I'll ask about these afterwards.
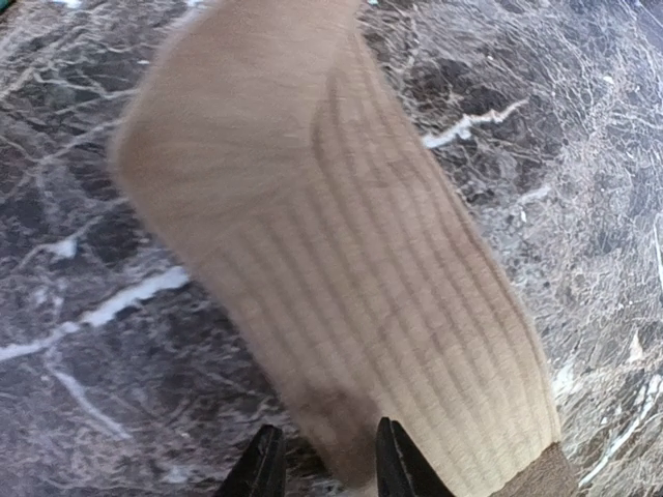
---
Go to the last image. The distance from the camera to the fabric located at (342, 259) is 4 in.
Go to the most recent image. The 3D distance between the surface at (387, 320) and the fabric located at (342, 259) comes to 1 in.
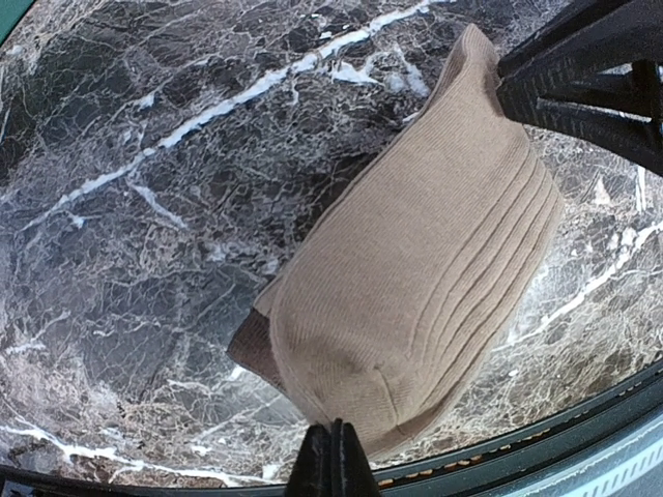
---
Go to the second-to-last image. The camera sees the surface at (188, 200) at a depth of 4 in.
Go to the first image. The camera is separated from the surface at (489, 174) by 4 in.
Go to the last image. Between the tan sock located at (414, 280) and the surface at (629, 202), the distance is 6 in.
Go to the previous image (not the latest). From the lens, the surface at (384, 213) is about 4 in away.
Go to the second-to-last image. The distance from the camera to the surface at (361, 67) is 4 in.
